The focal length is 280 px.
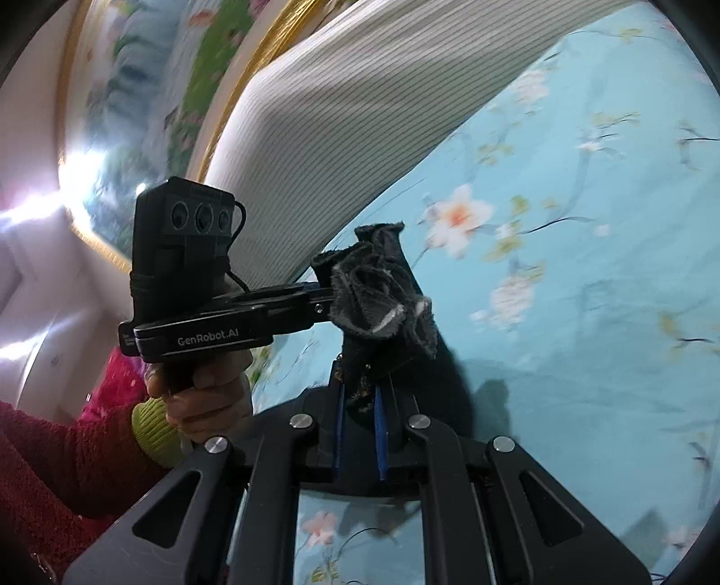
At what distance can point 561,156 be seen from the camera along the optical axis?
8.07 inches

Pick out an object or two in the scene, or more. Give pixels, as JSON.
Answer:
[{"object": "fleecy black pants", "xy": [383, 297]}]

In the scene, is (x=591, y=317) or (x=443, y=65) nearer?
(x=591, y=317)

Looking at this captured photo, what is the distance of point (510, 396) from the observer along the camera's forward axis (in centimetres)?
17.3

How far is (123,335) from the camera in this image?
137 millimetres

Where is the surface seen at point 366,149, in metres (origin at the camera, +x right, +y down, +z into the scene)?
(0.017, -0.252, 0.428)

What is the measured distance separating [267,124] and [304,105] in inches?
3.17

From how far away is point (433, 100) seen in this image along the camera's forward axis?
0.346 metres

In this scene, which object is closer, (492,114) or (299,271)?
(492,114)

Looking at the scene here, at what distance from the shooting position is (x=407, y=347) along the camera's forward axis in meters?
0.101

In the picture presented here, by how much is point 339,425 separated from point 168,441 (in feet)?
0.787

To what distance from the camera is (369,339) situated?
10.1cm

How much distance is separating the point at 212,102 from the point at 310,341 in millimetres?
673

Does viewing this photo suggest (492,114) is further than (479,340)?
Yes

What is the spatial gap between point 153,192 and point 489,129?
0.398m

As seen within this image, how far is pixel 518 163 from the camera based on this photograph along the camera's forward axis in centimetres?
26.2

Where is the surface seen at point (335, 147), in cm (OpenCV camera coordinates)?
(-3.8, -26.0, 43.4)

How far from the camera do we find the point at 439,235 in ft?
1.136
